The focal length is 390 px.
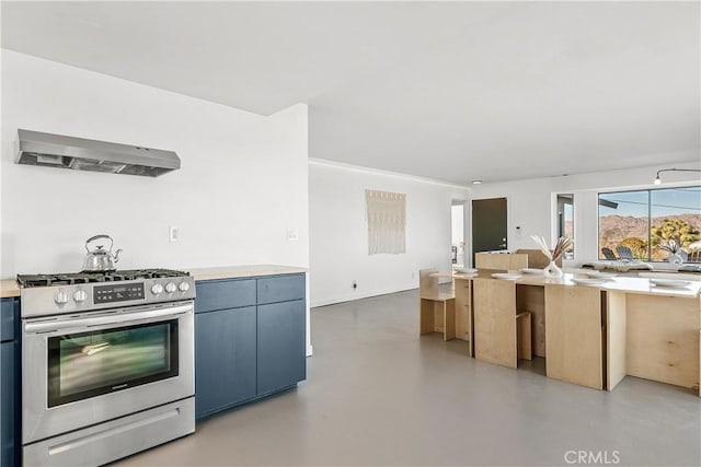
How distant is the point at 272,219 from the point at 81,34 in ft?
6.24

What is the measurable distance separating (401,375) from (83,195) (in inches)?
107

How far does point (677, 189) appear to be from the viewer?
7020mm

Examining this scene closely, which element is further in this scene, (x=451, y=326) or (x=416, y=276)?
(x=416, y=276)

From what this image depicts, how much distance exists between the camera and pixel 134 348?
7.10 feet

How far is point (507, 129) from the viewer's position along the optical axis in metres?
4.52

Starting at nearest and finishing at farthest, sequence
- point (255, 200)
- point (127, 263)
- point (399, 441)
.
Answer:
point (399, 441) → point (127, 263) → point (255, 200)

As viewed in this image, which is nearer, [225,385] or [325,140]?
[225,385]

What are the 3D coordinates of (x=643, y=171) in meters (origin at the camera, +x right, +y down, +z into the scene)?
(5.44, -1.16, 7.16)

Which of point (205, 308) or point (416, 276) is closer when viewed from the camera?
point (205, 308)

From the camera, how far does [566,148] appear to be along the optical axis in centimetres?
553

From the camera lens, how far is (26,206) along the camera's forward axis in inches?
92.2

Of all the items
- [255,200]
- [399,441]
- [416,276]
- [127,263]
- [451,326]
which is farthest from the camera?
[416,276]

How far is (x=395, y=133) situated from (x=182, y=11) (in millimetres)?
3141

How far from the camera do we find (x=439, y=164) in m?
6.81

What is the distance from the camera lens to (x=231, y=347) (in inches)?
102

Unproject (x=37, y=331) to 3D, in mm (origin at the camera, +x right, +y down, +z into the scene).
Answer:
(-1490, 470, 1839)

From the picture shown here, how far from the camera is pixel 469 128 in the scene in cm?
448

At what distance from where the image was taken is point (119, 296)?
81.4 inches

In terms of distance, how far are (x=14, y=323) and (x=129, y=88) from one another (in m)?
1.73

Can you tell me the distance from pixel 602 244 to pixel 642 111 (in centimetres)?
474

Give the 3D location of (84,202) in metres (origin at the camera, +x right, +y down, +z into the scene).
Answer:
(-1.76, -0.20, 2.55)

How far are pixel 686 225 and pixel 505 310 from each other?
574 centimetres
